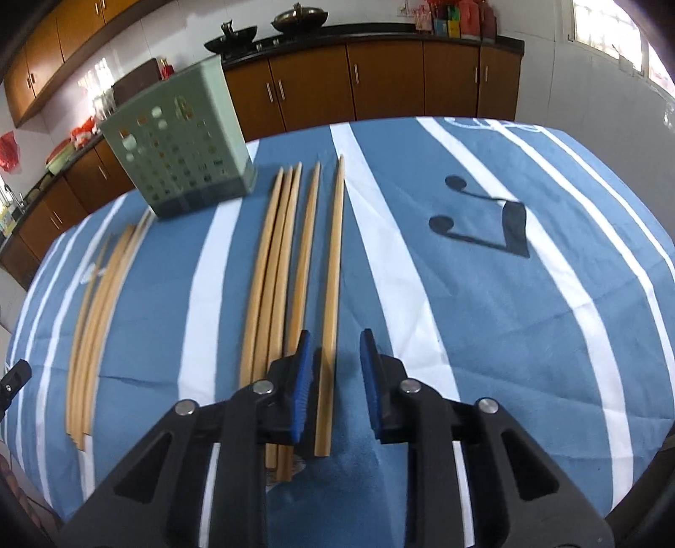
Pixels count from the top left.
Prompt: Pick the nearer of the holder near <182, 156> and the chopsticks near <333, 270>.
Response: The chopsticks

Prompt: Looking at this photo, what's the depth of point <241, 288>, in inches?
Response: 6.7 in

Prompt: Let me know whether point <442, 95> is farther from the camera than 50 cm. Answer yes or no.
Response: Yes

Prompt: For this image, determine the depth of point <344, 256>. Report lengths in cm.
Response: 17.6 cm

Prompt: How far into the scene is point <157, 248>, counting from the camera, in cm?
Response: 21.7 cm

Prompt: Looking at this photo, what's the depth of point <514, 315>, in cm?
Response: 13.0 cm

